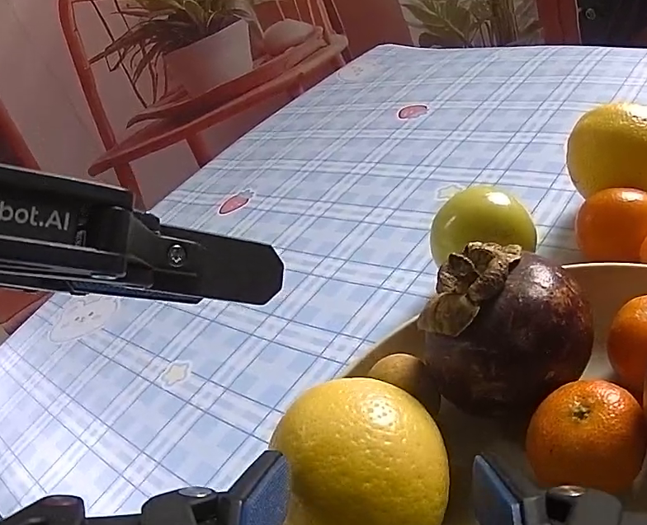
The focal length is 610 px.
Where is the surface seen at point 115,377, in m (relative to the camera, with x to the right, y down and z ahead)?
(-0.120, 0.063, 0.334)

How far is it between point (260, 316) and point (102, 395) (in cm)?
10.1

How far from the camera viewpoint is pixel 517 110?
0.418 m

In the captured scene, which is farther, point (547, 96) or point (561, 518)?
point (547, 96)

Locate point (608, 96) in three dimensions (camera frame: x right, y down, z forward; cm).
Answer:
(19.9, -12.2, 39.4)

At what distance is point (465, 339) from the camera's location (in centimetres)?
18.5

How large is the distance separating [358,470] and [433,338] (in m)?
0.055

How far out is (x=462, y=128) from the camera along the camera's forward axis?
0.425 meters

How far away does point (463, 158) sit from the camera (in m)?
0.387

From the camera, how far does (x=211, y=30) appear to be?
87.8cm

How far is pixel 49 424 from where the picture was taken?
322mm

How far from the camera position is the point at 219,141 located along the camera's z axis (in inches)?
37.62

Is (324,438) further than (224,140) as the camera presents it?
No

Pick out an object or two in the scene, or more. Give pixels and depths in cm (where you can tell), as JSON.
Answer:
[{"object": "small brown fruit", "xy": [405, 375]}, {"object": "yellow lemon", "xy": [364, 478], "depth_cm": 15.4}, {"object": "dark mangosteen", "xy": [512, 330], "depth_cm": 17.9}]

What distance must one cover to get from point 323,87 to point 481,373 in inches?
19.34

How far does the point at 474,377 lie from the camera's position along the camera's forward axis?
183 mm

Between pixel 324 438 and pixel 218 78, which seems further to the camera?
pixel 218 78

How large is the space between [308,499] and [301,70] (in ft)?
2.901
